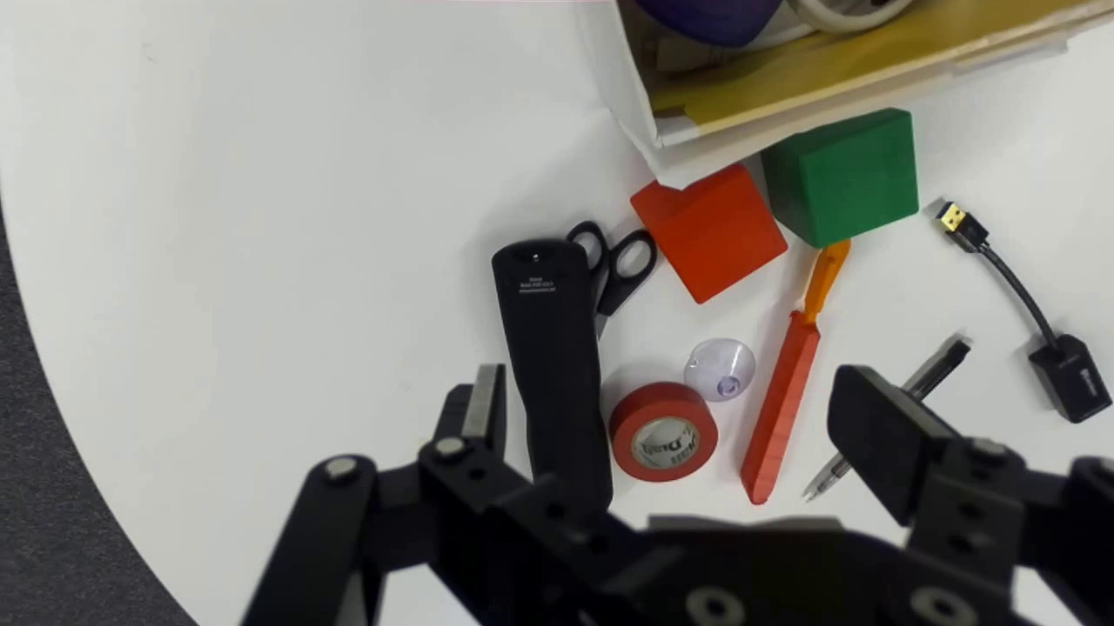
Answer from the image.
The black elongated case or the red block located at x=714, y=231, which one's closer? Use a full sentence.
Of the black elongated case and the red block located at x=714, y=231, the one nearer the lens is the red block.

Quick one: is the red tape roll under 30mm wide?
No

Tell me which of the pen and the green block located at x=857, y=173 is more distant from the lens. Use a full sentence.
Of the pair the pen and the green block located at x=857, y=173, the one farther out is the pen.

